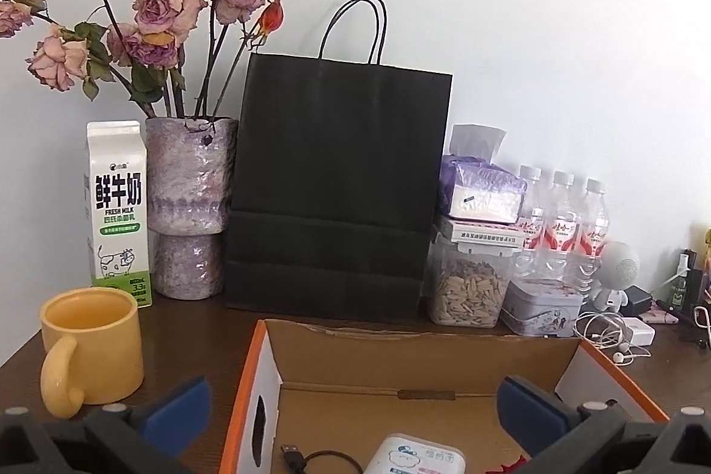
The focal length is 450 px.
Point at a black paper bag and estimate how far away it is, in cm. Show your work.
Position in the image: (339, 146)
Endpoints: (237, 142), (438, 170)
Span in the image = √((438 − 237)² + (170 − 142)²) = 203 px
Real span ≈ 24.8 cm
Distance = focal length × real span / span in the image = 450 × 24.8 / 203 = 55.0 cm
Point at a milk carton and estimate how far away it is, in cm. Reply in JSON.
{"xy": [115, 183], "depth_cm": 46.7}
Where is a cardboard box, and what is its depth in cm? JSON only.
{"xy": [316, 388], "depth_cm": 41.7}
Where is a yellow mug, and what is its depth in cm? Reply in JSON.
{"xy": [72, 371], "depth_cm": 31.5}
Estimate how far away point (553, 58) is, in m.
0.607
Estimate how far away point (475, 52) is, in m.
0.601
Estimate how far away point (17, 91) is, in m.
0.561
